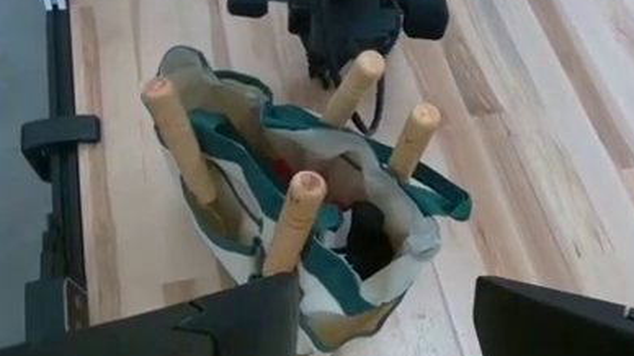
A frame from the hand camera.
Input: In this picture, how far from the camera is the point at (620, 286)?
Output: 0.450 metres
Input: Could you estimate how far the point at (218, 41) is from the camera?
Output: 0.531 metres
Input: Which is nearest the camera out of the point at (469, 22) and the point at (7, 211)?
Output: the point at (469, 22)
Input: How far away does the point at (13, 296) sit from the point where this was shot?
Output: 1.201 metres
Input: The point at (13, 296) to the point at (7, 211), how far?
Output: 0.220 metres
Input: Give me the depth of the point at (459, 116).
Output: 0.522 metres
